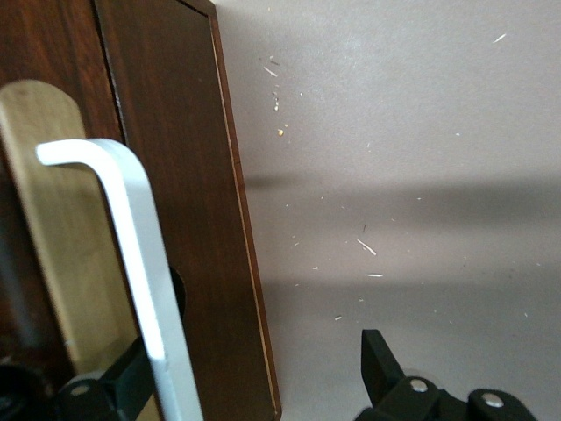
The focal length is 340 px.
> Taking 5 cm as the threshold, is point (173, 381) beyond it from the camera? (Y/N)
Y
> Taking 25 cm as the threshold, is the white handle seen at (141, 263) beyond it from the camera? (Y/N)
N
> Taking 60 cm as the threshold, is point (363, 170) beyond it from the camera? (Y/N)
N
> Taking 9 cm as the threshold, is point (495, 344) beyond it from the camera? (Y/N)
Y
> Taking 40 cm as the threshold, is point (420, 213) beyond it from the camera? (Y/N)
N
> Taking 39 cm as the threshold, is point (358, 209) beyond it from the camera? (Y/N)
N
